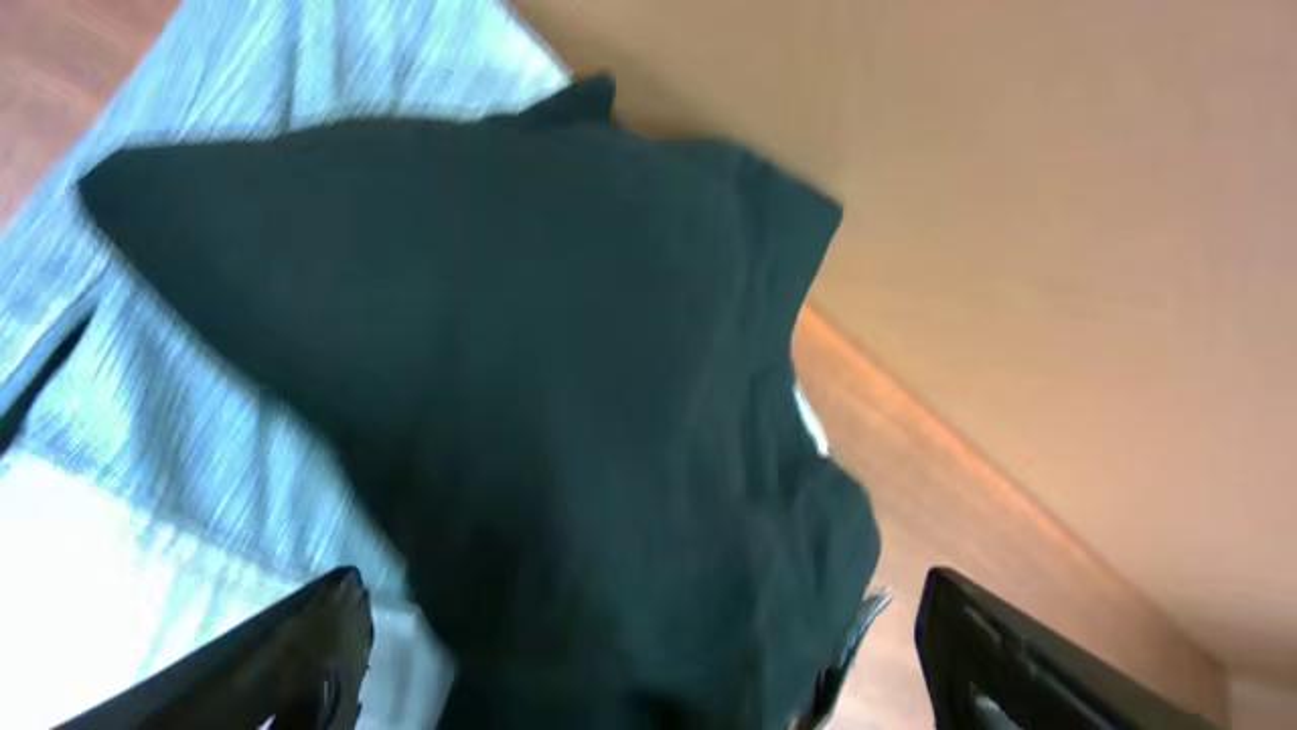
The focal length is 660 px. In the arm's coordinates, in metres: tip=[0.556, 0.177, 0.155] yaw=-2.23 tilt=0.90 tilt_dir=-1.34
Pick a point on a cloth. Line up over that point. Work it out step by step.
Cloth: pixel (177, 505)
Spot straight below the gripper: (352, 542)
Gap right in the image ≈ -0.048 m
Gap up in the image ≈ 0.012 m
Image right, in the arm's axes = (cos(yaw), sin(yaw)) = (cos(-2.23), sin(-2.23)) = (-0.612, -0.790)
Image up, in the arm's axes = (-sin(yaw), cos(yaw)) = (0.790, -0.612)
Move = gap right × image right + gap up × image up = -0.048 × (-0.612, -0.790) + 0.012 × (0.790, -0.612) = (0.039, 0.031) m
Target = tip + move = (0.556, 0.177) + (0.039, 0.031) = (0.595, 0.208) m
Length of the move = √(0.039² + 0.031²) = 0.050 m
Lined up already (within 0.02 m)? 0.050 ≥ 0.02, so no
